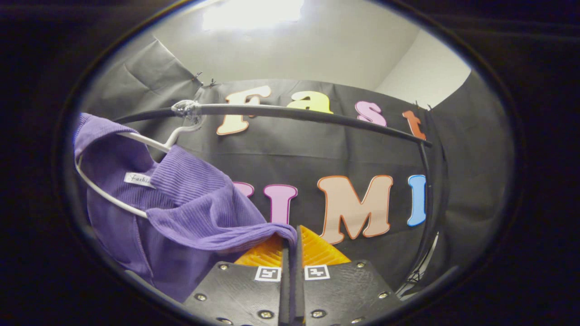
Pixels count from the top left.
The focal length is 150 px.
Distance of the point at <270, 149> relative to the point at <181, 222>? Give it in inches. Digits only.
Answer: 19.1
Distance of the point at <290, 154> relative to the point at <239, 151>? Give it in inches. Digits only.
Answer: 8.4
Distance of the point at <246, 183> relative to the point at <345, 71>? Give it in inches. Digits only.
Answer: 89.6
Say the depth of the point at <270, 149>. Give it in inches. Digits only.
Answer: 22.4
What depth would a depth sensor at the camera report for the point at <239, 151>? Give it in inches. Digits only.
Answer: 22.3
Estimate the distance from the camera to the point at <345, 71>. Give it in inches. Digits only.
Answer: 64.2
What's the distance from my viewpoint to the point at <246, 183>? Give it in inches. Digits only.
Answer: 20.6
Estimate the camera's range to the point at <290, 154>. Give it in inches. Digits only.
Answer: 22.0
